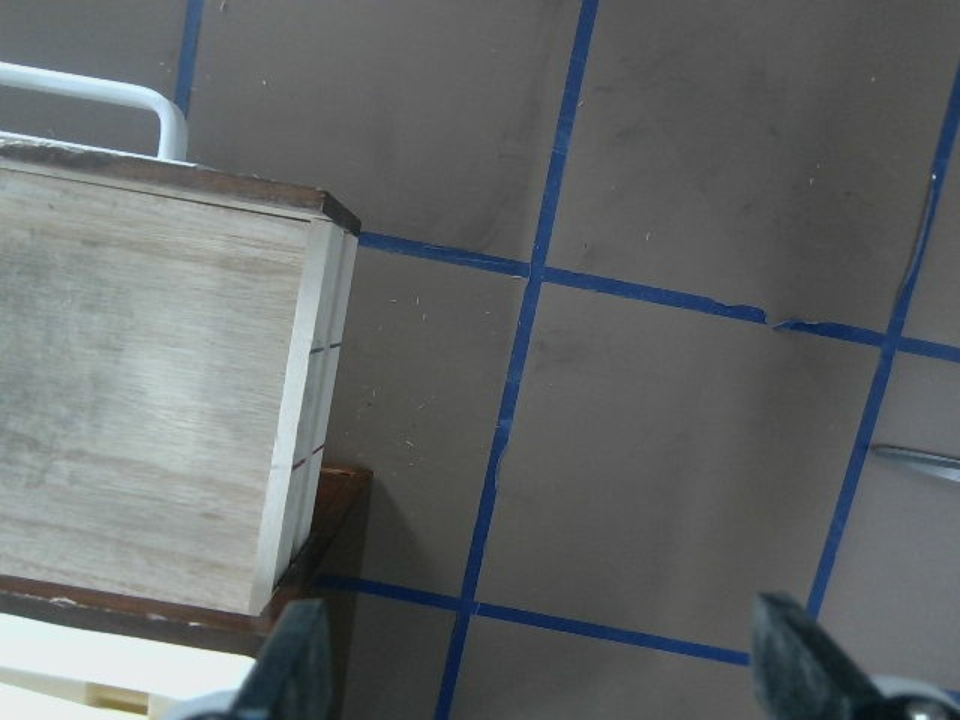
remaining end effector advance to the white handle in centimetres? Number only.
Answer:
17.4
Quick one: in the hand's frame, is the white handle up or down from the tool line, and how far in centimetres? Number only. Count up as positive.
Answer:
17.1
hmm, the white handle... left of my hand or right?
Answer:
left
